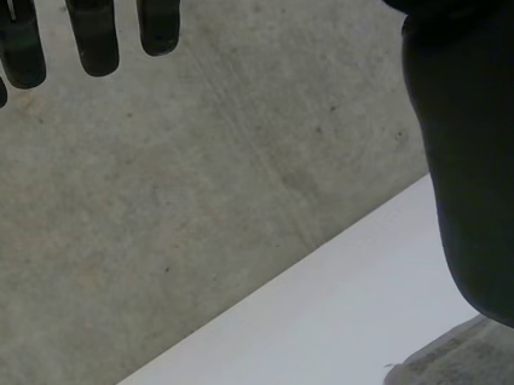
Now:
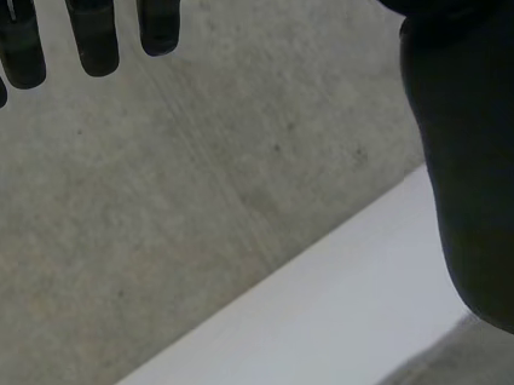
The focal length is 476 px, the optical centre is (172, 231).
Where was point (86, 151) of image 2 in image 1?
[135, 133]
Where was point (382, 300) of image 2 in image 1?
[424, 279]
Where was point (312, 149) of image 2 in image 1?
[354, 131]
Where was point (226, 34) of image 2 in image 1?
[271, 17]
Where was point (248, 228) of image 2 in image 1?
[289, 207]
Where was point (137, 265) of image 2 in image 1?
[182, 242]
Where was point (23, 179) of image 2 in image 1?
[76, 160]
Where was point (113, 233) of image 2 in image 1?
[160, 211]
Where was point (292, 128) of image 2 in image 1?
[334, 110]
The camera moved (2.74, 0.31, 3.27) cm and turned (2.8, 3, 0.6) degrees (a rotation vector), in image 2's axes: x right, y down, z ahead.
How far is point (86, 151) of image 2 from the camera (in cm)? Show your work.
In image 1: (135, 133)
Lens distortion: small
With the camera's turn undone = (135, 133) rotated by (-2.8, -3, -0.6) degrees = (109, 157)
Shift in x = 109 − 86 = 23 px
Pixels from centre = 109 − 172 = -63 px
Depth = (focal length × move right − pixels from centre × move ahead) ÷ shift = (476 × 2.74 − (-63) × 3.27) ÷ 23 = (1304.24 − (-206.01)) ÷ 23 = 1510.25 ÷ 23 = 65.7 cm
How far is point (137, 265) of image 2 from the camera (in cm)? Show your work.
In image 1: (182, 242)
Lens distortion: small
With the camera's turn undone = (182, 242) rotated by (-2.8, -3, -0.6) degrees = (157, 265)
Shift in x = 157 − 137 = 20 px
Pixels from centre = 157 − 172 = -15 px
Depth = (focal length × move right − pixels from centre × move ahead) ÷ shift = (476 × 2.74 − (-15) × 3.27) ÷ 20 = (1304.24 − (-49.05)) ÷ 20 = 1353.29 ÷ 20 = 67.7 cm
